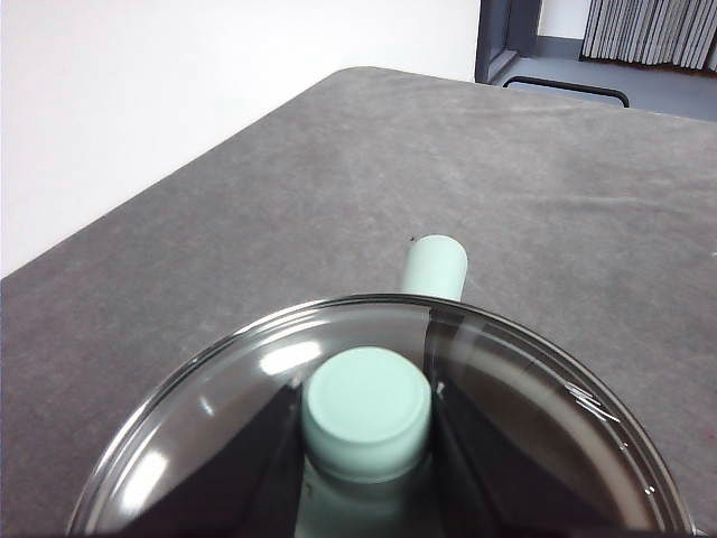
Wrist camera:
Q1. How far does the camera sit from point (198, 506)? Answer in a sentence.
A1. The distance from the camera to point (198, 506) comes out to 73 millimeters.

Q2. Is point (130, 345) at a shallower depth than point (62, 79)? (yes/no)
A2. Yes.

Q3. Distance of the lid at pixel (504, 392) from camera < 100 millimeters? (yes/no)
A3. No.

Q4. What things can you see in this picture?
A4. glass lid with mint knob, mint handle, grey tabletop, white wall, black bar

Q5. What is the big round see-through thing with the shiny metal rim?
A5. It is a glass lid.

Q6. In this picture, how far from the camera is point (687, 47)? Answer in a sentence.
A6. Seen from the camera, point (687, 47) lies at a depth of 2677 millimeters.

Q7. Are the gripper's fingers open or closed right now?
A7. The gripper is partly open, with its dark fingers apart on either side of the mint knob.

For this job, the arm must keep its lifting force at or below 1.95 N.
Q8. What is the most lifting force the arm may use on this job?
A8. 1.95 N

